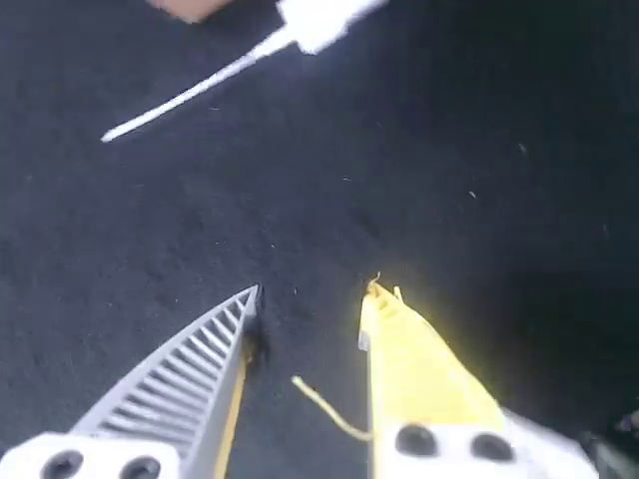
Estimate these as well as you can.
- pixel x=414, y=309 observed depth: 22.5 cm
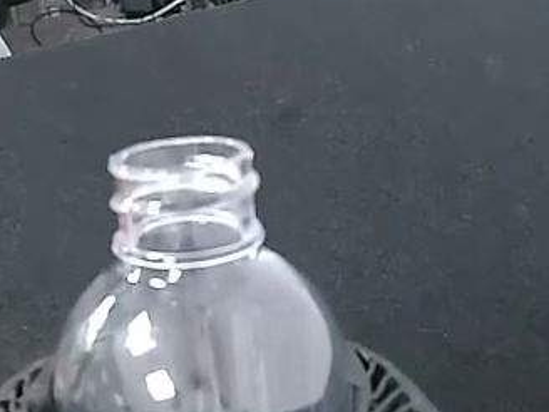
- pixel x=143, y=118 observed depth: 36.7 cm
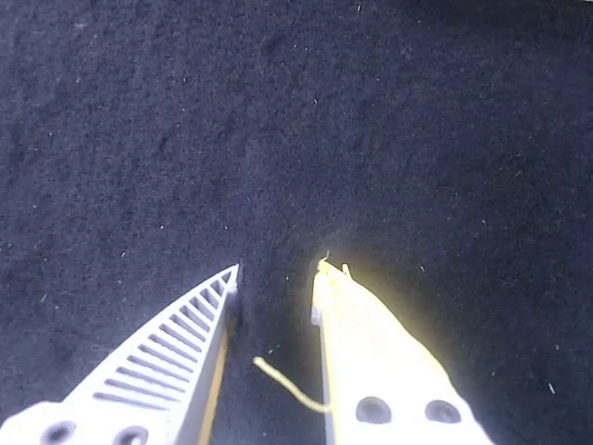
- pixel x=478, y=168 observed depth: 16.5 cm
